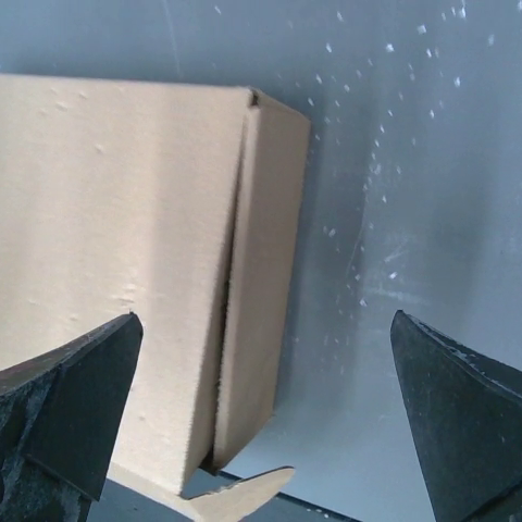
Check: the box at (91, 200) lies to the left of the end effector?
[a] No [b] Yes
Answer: [b] Yes
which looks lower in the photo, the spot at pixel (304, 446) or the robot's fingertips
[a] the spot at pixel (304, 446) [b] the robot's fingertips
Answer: [a] the spot at pixel (304, 446)
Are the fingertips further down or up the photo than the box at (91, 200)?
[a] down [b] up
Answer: [a] down
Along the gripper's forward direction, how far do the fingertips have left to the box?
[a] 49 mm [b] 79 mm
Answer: [b] 79 mm
